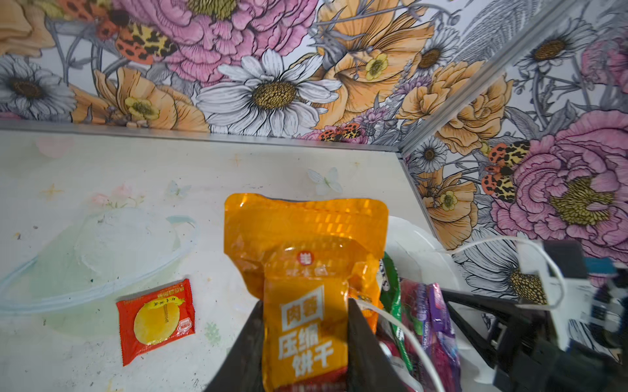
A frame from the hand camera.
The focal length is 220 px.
- What's the camera's distance to point (467, 80)? I need it in centimeters.
- 64.8 cm
- Camera distance of point (173, 326)? I need it in centimeters.
- 35.3 cm
- Verify: point (129, 80) has smaller depth from the camera than point (552, 218).
- Yes
- Does the gap between the lens and point (146, 150) exceed 80 cm?
- No
- Tell me how far it is between point (129, 80) and point (294, 55). I need it in centimeters.
- 32.5 cm
